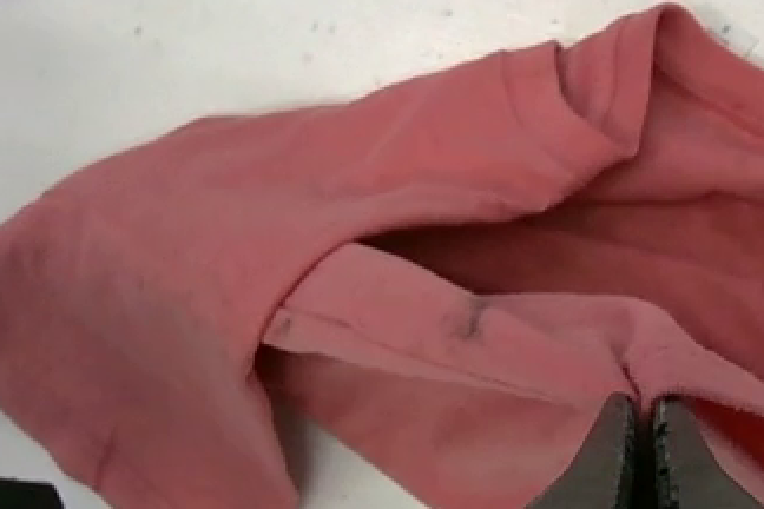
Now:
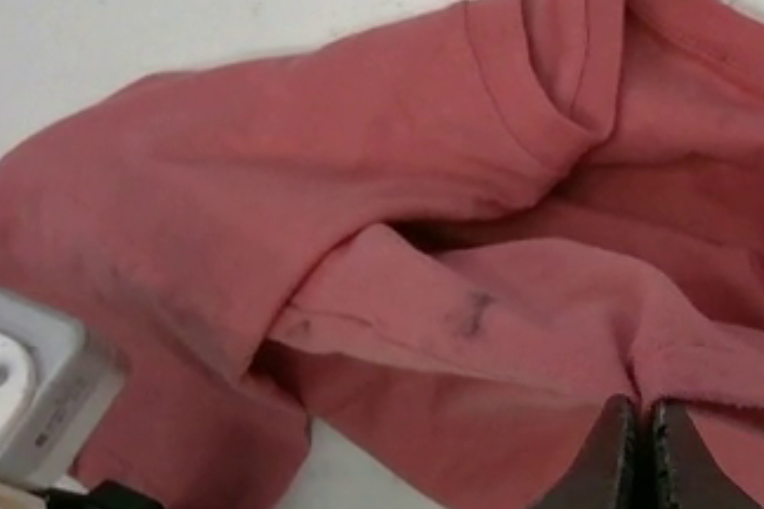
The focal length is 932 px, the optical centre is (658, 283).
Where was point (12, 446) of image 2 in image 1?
moved
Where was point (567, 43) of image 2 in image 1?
[597, 91]
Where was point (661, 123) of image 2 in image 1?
[683, 164]
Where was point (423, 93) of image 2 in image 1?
[463, 135]
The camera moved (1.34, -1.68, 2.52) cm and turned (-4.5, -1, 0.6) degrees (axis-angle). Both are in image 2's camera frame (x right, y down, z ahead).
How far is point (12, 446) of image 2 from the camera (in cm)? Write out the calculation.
Match in image 1: it moved, so can't triangulate
Depth by eye ≈ 21.7 cm
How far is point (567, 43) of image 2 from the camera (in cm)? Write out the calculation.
Match in image 1: (597, 91)
Lens distortion: small
Corrected for the turn = (597, 91) rotated by (4.5, 1, -0.6) degrees = (610, 14)
Parallax in x = 610 − 567 = 43 px
Pixels from centre = 610 − 658 = -48 px
Depth = (focal length × move right − pixels from centre × move ahead) / parallax = (932 × 1.34 − (-48) × 2.52) / 43 = (1248.88 − (-120.96)) / 43 = 1369.84 / 43 = 31.9 cm
